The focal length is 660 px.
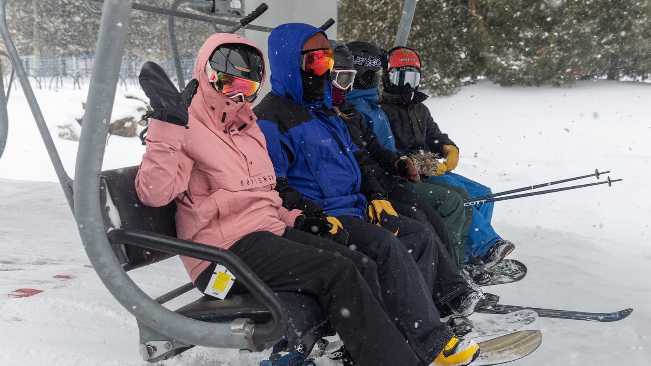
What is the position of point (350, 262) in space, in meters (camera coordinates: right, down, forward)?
(0.08, 0.25, 2.10)

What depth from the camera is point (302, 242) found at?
2.31 meters

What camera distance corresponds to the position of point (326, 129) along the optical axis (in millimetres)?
2775

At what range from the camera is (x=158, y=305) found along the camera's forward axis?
191 centimetres

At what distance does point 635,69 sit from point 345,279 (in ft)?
37.7

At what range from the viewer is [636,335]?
135 inches

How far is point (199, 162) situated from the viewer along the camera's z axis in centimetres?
223

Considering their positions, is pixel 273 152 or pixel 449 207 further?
pixel 449 207

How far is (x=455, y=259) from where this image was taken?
3170 millimetres

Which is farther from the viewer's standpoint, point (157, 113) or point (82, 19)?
point (82, 19)

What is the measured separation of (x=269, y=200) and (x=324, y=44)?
0.74 m

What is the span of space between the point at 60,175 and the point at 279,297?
79 cm

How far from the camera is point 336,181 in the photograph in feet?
9.00

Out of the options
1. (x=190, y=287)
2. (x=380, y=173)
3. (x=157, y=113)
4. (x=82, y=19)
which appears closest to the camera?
(x=157, y=113)

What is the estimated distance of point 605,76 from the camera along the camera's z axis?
12783 mm

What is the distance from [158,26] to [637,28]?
13.1 meters

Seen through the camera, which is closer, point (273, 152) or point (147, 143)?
point (147, 143)

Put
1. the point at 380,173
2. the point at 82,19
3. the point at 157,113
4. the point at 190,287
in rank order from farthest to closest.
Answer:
the point at 82,19
the point at 380,173
the point at 190,287
the point at 157,113

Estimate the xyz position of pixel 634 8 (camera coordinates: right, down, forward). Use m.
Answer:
(5.13, -2.89, 10.95)

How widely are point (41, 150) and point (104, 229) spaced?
32.5ft

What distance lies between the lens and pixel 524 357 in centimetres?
308

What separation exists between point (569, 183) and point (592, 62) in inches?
159

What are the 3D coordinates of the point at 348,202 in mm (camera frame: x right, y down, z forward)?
(95, 84, 2763)
